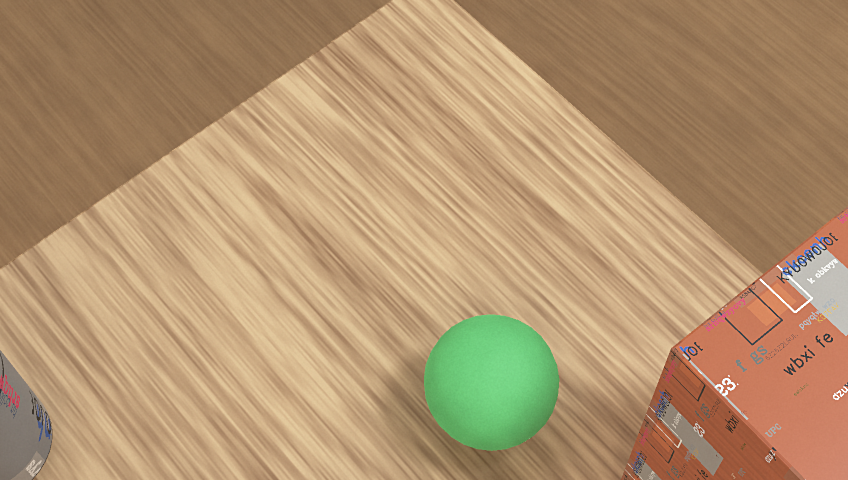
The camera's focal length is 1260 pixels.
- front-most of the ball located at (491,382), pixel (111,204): ball located at (491,382)
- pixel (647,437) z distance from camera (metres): 0.44
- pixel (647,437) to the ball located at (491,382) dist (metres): 0.08
